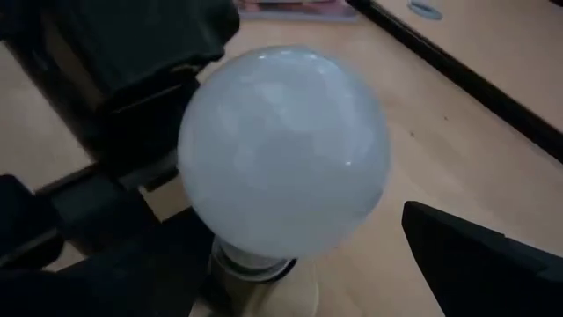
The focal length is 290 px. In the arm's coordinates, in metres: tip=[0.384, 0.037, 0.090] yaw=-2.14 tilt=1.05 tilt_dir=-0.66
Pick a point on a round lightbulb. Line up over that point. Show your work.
Round lightbulb: pixel (283, 150)
Where the gripper would land: (311, 208)
Gap right in the picture ≈ -0.018 m
Gap up in the picture ≈ -0.010 m, after correcting for the viewing angle (in raw pixels, the point is above the landing spot)
Picture right, in the arm's axes = (cos(yaw), sin(yaw)) = (cos(-2.14), sin(-2.14)) = (-0.539, -0.842)
Picture up, in the arm's axes = (-sin(yaw), cos(yaw)) = (0.842, -0.539)
Move = gap right × picture right + gap up × picture up = -0.018 × (-0.539, -0.842) + (-0.010) × (0.842, -0.539) = (0.001, 0.021) m
Goal = tip + move = (0.384, 0.037) + (0.001, 0.021) = (0.385, 0.058) m
Distance to move = √(0.001² + 0.021²) = 0.021 m
Lined up before the move (within 0.02 m)? 0.021 ≥ 0.02, so no
